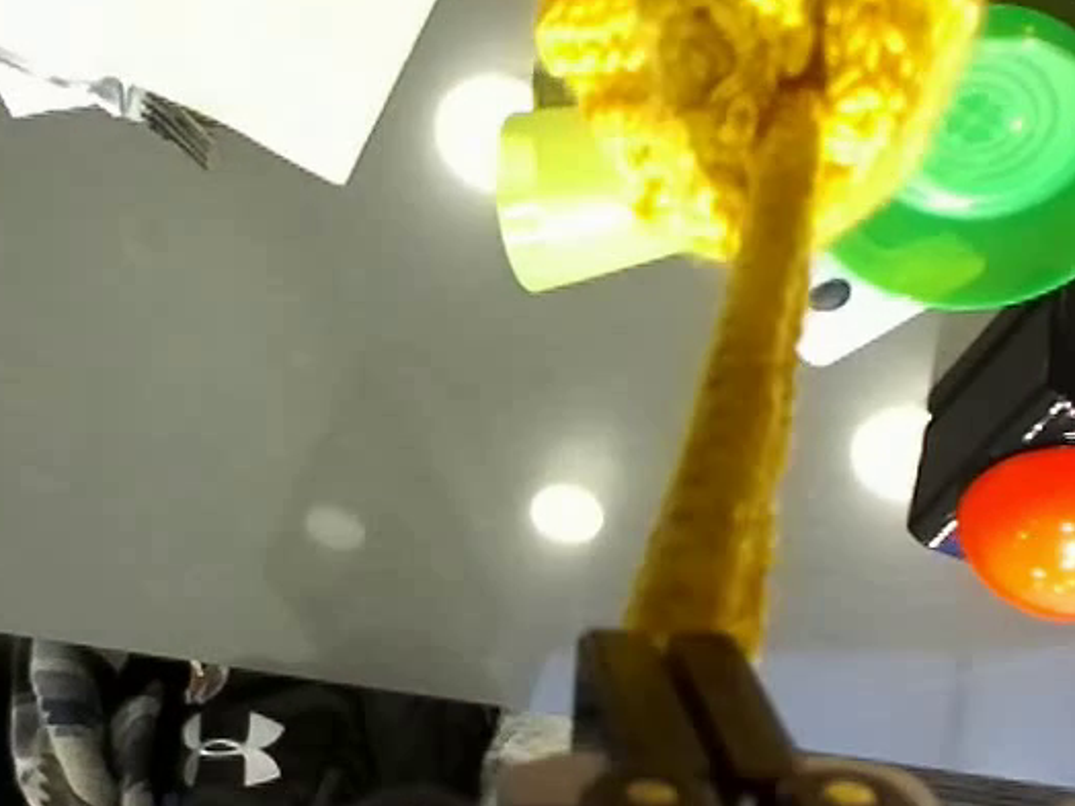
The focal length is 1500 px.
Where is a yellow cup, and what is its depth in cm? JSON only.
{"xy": [575, 204], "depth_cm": 60.2}
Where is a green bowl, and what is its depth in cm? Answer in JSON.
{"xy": [1012, 171], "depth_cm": 59.7}
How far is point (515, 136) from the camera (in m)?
0.608
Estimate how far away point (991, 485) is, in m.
0.612
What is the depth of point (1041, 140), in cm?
58.4
